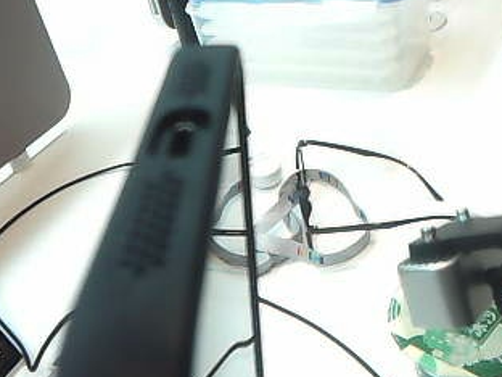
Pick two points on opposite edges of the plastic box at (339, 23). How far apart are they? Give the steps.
Real span ≈ 28.1 cm
Opposite edges: (193, 23), (425, 23)
Span in pixels = 425 − 193 = 232 px
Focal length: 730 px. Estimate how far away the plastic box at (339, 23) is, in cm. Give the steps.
Depth = focal length × real span ÷ span in pixels = 730 × 28.1 ÷ 232 = 88.4 cm
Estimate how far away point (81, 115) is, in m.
0.940
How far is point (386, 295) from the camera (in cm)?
56.9
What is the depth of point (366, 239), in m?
0.618
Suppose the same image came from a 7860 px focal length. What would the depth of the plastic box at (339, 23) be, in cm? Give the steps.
Depth = focal length × real span ÷ span in pixels = 7860 × 28.1 ÷ 232 = 952.0 cm
